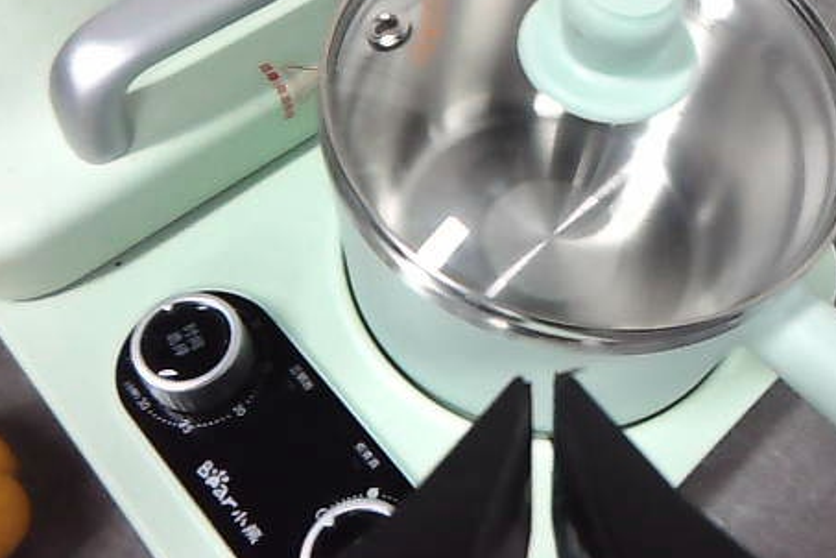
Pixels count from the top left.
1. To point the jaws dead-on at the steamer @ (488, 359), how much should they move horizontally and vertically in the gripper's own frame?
left: 1.5 cm, down: 5.0 cm
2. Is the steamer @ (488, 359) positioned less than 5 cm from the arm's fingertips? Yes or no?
no
